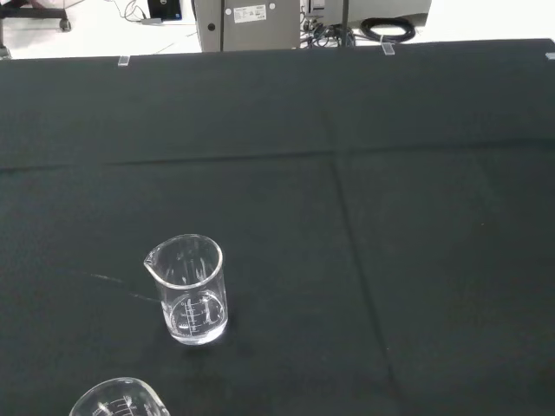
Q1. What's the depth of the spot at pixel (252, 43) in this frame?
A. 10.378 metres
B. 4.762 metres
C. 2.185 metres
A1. C

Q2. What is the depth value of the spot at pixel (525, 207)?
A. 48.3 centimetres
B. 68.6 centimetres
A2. B

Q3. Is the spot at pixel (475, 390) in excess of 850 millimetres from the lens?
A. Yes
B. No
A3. B

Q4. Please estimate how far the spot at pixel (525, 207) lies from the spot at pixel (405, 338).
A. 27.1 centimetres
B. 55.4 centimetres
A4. A

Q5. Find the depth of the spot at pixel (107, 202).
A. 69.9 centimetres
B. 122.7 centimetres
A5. A

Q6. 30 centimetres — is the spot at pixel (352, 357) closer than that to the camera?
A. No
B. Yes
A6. A

